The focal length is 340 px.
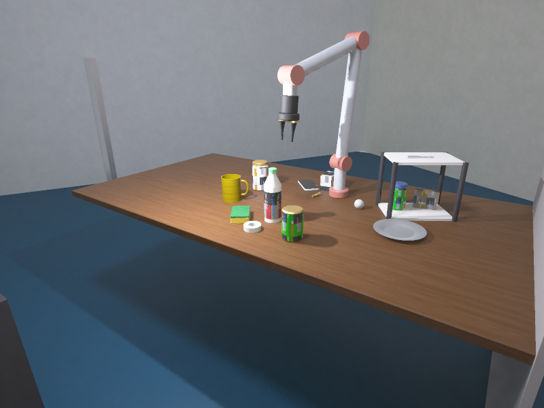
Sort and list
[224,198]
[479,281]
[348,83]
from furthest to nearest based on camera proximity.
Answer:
1. [224,198]
2. [348,83]
3. [479,281]

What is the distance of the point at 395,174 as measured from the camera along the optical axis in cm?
125.6

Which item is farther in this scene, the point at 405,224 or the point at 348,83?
the point at 348,83

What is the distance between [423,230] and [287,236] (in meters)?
0.48

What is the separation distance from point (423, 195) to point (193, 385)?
4.219 feet

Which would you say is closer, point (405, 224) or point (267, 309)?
point (405, 224)

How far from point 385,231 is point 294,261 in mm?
391

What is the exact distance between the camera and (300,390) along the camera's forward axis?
1.49 metres

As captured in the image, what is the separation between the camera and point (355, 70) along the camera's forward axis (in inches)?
55.33

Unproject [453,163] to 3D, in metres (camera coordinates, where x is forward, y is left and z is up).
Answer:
(1.243, -0.658, 0.147)

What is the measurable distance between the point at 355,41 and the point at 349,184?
67.8cm

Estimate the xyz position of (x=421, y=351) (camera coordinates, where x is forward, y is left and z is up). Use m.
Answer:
(1.685, -0.738, -0.728)

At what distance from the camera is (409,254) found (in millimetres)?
1085

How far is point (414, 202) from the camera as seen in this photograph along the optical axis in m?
1.42

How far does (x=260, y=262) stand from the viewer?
1.08 meters

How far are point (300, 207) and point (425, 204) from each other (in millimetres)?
584

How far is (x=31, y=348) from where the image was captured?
1.73 meters

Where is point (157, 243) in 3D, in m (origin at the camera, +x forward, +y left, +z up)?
(2.774, 0.928, -0.322)

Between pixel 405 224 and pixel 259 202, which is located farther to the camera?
pixel 259 202

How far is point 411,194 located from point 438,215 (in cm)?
28.4

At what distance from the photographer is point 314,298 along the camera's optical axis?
6.840 ft

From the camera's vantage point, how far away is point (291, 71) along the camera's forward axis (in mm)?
1202

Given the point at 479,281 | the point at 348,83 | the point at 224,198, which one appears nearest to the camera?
the point at 479,281
